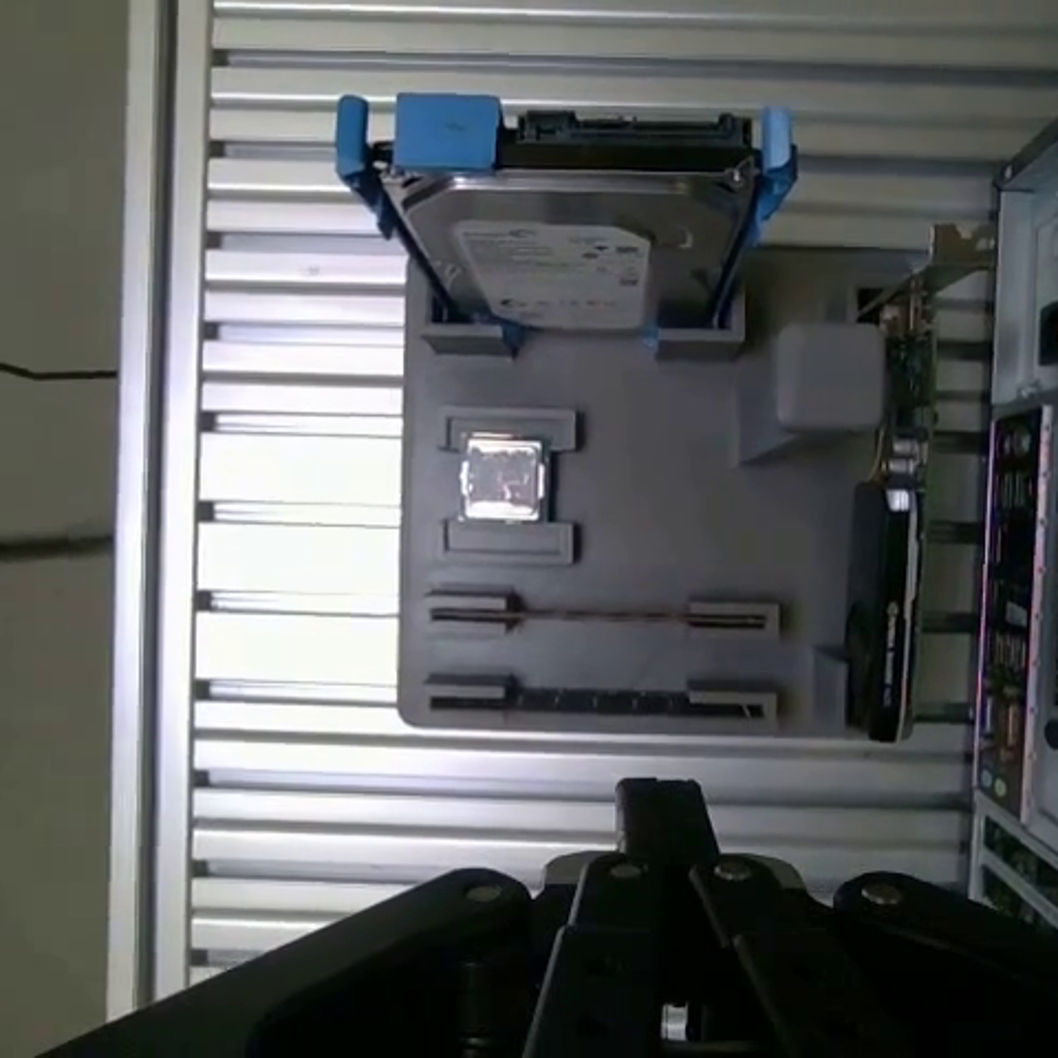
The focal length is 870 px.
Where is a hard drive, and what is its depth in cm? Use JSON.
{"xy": [549, 221], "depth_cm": 24.9}
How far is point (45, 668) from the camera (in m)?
1.185
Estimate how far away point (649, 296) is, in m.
0.317
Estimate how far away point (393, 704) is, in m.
0.380
